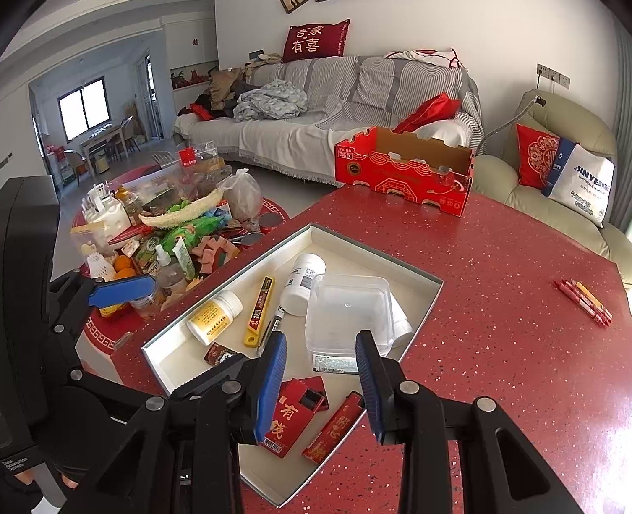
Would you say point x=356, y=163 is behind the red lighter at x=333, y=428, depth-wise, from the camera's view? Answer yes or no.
yes
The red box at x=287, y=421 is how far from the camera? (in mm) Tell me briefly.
The depth of the red box at x=287, y=421 is 182 millimetres.
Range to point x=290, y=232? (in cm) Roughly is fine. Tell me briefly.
Point x=290, y=232 appears at a camera distance of 43 centimetres.
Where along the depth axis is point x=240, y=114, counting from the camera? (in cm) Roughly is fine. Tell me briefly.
From the viewpoint of this photo, point x=240, y=114 is 176 centimetres away.
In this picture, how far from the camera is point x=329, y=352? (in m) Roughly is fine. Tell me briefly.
Relative to the camera, point x=329, y=352 sits at a depth of 0.19 metres.
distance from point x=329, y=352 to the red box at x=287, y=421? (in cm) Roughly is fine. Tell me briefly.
The red box at x=287, y=421 lies at a distance from point x=329, y=352 of about 7 centimetres.
